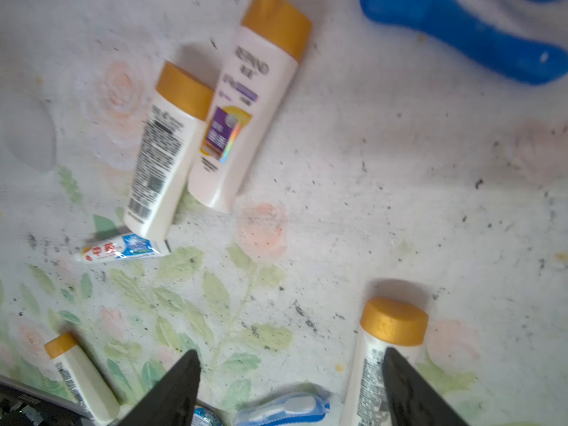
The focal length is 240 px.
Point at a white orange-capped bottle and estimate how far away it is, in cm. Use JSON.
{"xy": [259, 68], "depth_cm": 13.4}
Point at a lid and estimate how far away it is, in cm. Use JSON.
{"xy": [273, 18], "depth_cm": 12.7}
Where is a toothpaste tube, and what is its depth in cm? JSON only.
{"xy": [126, 246], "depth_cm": 22.0}
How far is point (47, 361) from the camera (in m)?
0.341
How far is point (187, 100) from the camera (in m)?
0.153
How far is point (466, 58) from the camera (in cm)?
12.8
